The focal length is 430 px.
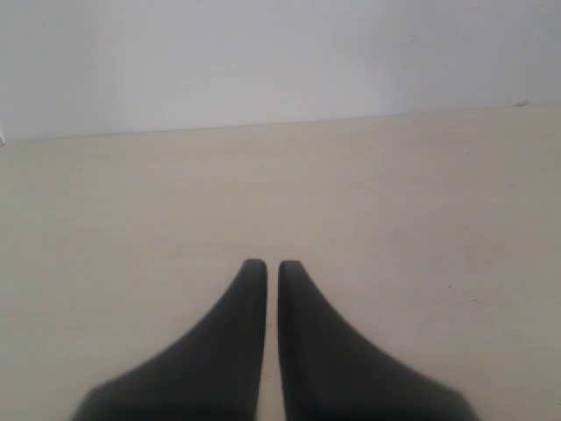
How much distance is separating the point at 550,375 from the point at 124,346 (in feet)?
0.994

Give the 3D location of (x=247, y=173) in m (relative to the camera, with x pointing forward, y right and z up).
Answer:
(0.545, -0.039, 0.023)

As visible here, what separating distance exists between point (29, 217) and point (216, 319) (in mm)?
492

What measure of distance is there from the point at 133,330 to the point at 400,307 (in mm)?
214

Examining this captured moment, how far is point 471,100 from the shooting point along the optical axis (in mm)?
648

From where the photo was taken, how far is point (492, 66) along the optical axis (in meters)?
0.619

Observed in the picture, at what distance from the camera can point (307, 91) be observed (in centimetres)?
62.3

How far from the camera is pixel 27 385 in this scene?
0.312 m

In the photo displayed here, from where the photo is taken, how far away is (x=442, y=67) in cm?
61.6

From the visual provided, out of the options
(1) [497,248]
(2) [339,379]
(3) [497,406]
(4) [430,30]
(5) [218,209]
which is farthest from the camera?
(4) [430,30]

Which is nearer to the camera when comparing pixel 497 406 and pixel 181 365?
pixel 181 365

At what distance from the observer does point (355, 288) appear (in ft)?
1.206

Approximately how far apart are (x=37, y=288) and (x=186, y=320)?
0.153m

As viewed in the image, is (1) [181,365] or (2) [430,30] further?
(2) [430,30]

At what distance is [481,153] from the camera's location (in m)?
0.549

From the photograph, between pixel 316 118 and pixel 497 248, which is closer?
pixel 497 248

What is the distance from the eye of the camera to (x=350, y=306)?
35.1 cm

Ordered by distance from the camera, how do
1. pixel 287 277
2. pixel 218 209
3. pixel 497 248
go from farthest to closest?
pixel 218 209 → pixel 497 248 → pixel 287 277

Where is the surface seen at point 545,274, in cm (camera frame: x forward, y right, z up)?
(36.6, 22.4, -7.0)

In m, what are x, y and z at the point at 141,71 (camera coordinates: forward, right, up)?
(0.593, -0.188, 0.163)

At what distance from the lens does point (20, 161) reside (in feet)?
2.012

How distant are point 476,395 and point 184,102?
50.3 centimetres

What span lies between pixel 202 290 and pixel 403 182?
0.265 metres
